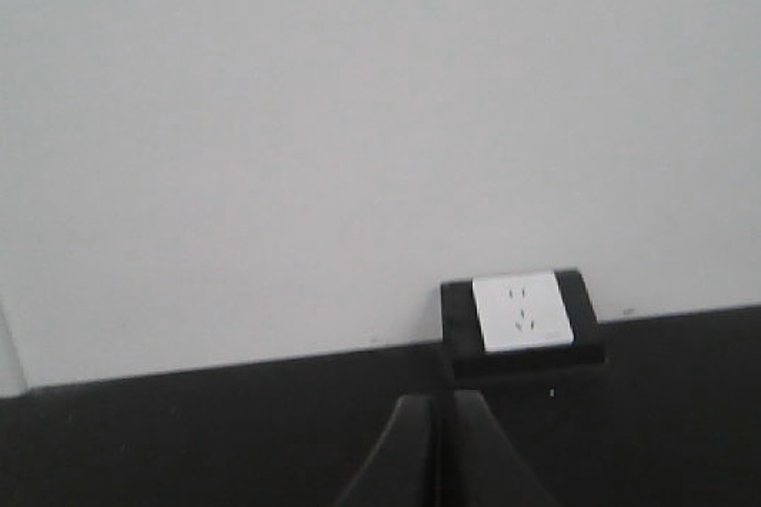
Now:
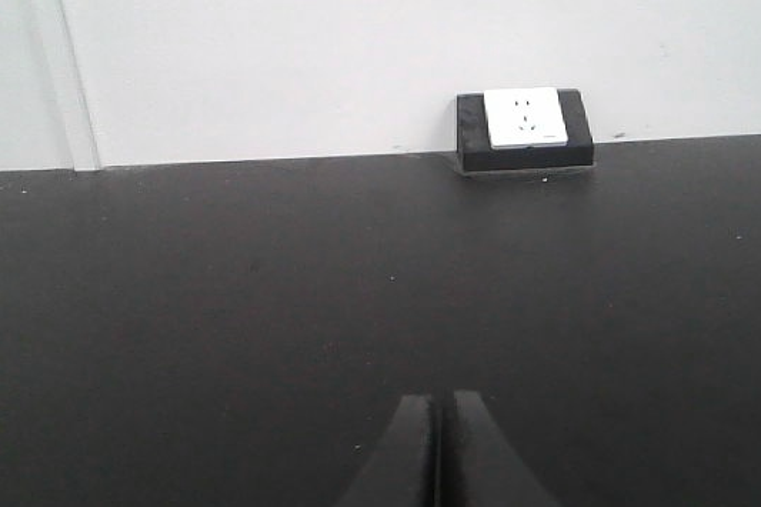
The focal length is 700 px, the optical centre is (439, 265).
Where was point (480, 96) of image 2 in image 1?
[468, 285]
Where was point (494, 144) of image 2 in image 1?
[489, 349]
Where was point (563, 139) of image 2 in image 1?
[568, 337]
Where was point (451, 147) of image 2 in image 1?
[438, 337]
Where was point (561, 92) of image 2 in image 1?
[561, 276]
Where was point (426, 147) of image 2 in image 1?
[408, 338]
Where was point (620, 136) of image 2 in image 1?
[629, 312]
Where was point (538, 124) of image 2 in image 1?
[538, 320]
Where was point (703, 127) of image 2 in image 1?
[723, 296]
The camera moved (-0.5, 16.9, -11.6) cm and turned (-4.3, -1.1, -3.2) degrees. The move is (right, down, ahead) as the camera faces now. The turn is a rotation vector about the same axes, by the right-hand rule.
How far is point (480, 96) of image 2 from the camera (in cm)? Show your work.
Match in image 1: (468, 285)
Lens distortion: small
With the camera's turn undone = (468, 285) rotated by (4.3, 1.1, 3.2) degrees = (482, 234)
Disparity in y = 234 − 96 = 138 px
Pixels from centre = 234 − 265 = -31 px
Depth = (focal length × move down − pixels from centre × move ahead) / disparity = (700 × 16.9 − (-31) × (-11.6)) / 138 = (11830 − 359.6) / 138 = 11470.4 / 138 = 83.1 cm
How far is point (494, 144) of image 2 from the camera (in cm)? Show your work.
Match in image 1: (489, 349)
Lens distortion: small
With the camera's turn undone = (489, 349) rotated by (4.3, 1.1, 3.2) degrees = (499, 299)
Disparity in y = 299 − 144 = 155 px
Pixels from centre = 299 − 265 = 34 px
Depth = (focal length × move down − pixels from centre × move ahead) / disparity = (700 × 16.9 − 34 × (-11.6)) / 155 = (11830 − (-394.4)) / 155 = 12224.4 / 155 = 78.9 cm
